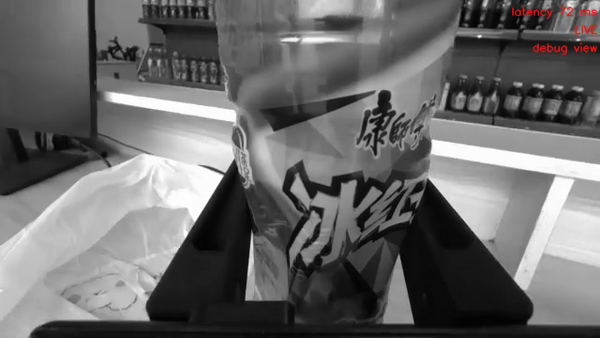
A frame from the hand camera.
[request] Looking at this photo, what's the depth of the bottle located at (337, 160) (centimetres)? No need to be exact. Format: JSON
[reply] {"result_cm": 7}
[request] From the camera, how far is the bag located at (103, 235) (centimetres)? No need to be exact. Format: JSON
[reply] {"result_cm": 43}
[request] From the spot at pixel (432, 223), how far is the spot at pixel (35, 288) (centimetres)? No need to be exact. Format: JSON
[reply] {"result_cm": 43}
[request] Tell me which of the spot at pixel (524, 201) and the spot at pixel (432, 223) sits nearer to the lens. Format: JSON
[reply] {"result": "spot at pixel (432, 223)"}
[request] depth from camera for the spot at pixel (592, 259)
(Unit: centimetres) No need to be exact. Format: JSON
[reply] {"result_cm": 44}
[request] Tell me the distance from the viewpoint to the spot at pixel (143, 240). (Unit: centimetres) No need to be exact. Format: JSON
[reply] {"result_cm": 45}
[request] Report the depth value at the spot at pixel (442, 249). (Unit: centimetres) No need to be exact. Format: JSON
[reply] {"result_cm": 8}
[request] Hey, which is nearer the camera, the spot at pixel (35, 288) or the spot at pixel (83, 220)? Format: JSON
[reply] {"result": "spot at pixel (35, 288)"}
